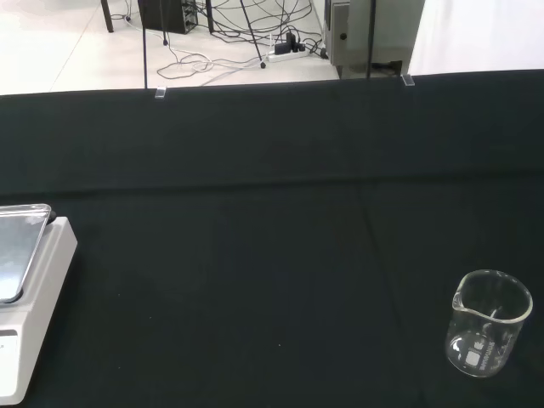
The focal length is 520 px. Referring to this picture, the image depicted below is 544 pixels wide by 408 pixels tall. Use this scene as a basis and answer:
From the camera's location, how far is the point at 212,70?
262.8cm

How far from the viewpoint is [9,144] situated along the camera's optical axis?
35.50 inches

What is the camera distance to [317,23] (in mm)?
3010

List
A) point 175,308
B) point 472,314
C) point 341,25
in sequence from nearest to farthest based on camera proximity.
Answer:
1. point 472,314
2. point 175,308
3. point 341,25

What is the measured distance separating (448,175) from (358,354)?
1.200ft

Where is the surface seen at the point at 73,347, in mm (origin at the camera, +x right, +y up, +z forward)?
(-225, -160, 587)

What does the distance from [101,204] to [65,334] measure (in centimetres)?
23.1

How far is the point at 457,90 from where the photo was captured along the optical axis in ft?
3.339

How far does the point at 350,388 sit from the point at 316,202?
29.9 cm

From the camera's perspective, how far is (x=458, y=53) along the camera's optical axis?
1.654 m

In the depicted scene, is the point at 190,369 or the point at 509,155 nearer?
the point at 190,369

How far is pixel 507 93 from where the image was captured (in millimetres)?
1006

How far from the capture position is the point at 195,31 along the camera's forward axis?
117.97 inches

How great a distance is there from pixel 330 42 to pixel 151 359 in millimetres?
2026

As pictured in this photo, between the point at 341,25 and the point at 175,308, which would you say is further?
the point at 341,25

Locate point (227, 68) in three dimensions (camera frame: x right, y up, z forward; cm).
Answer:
(-23.9, 69.4, 264.2)

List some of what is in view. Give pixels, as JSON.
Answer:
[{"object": "beaker", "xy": [488, 334]}]

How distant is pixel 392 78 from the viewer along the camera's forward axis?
3.474 feet
